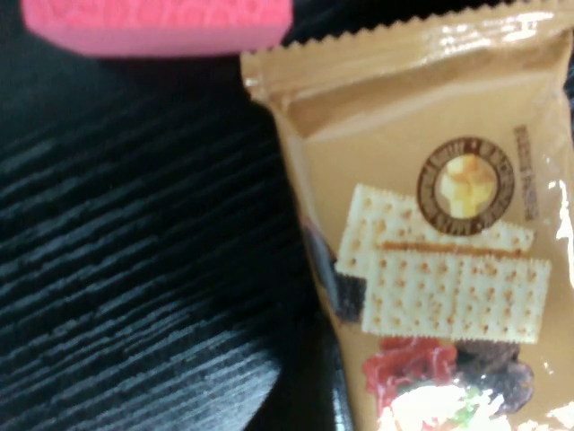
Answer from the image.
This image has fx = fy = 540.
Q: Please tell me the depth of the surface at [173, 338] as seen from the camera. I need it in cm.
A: 12.2
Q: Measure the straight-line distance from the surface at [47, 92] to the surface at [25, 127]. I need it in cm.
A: 0.8
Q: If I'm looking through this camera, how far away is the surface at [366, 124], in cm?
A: 9.7
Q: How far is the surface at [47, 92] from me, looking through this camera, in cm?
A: 11.1
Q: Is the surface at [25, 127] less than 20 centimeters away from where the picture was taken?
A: Yep
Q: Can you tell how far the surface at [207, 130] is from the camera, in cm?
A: 11.4
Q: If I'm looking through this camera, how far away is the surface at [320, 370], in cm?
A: 8.8
